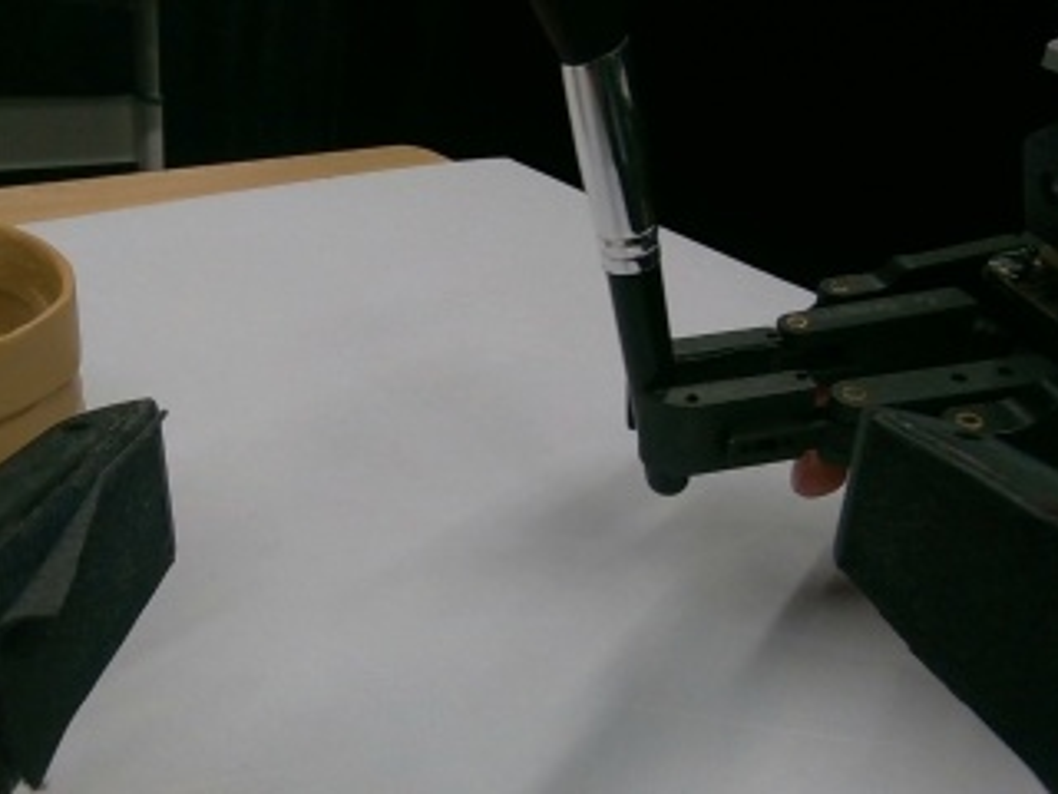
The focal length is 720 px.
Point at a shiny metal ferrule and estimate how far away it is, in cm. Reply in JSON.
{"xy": [596, 81], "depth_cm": 12.9}
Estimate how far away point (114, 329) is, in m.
0.291
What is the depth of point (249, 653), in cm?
18.2
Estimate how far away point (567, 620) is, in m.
0.210
